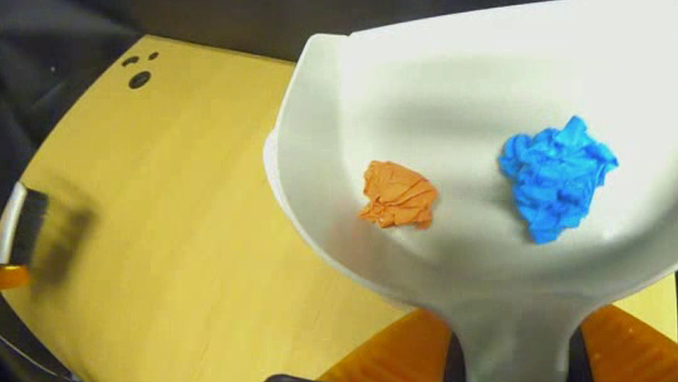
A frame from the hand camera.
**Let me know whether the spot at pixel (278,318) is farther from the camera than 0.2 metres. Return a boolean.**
True

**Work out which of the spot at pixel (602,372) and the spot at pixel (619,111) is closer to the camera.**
spot at pixel (602,372)

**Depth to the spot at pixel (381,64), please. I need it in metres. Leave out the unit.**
0.183

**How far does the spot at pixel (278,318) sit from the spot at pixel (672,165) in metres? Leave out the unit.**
0.354

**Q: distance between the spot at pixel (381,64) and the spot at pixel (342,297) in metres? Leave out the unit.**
0.262

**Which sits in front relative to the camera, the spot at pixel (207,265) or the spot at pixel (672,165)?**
spot at pixel (672,165)

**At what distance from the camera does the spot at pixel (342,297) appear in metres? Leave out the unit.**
0.373

